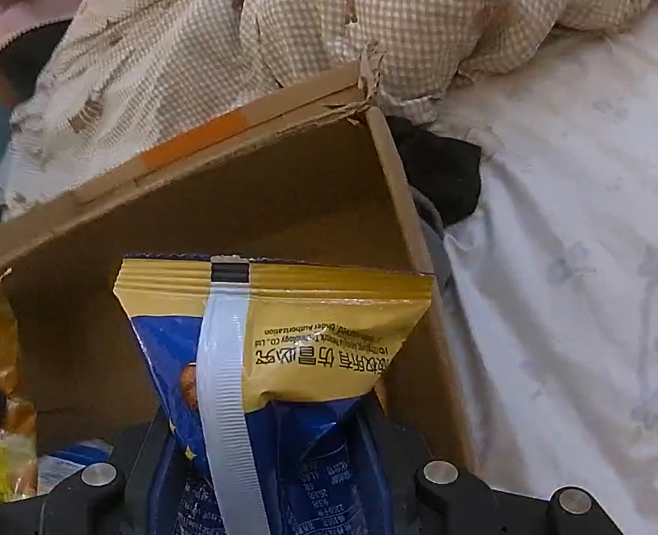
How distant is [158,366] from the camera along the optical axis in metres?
0.086

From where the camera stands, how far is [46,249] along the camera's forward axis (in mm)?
201

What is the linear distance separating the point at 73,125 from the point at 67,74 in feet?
0.338

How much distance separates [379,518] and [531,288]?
0.699 ft

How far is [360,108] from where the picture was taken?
160 millimetres

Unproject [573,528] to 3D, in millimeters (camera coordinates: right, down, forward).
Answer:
(44, 44, 62)

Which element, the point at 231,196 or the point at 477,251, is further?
the point at 477,251

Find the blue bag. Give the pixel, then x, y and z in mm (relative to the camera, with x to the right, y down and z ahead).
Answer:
[281, 424], at (-9, 30, 85)

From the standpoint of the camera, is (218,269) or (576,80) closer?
(218,269)

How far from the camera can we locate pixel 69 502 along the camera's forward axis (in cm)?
6.1

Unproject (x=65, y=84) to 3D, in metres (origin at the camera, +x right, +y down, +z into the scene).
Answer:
(-0.388, -0.280, 0.569)

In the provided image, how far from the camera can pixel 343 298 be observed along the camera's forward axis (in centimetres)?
9.4

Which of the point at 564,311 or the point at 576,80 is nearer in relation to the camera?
the point at 564,311

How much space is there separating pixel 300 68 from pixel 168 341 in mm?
345

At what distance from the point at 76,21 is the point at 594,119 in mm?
690

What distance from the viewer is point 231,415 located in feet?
0.262

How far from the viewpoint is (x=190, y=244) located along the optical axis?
25.4 cm

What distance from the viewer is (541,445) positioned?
0.207 metres
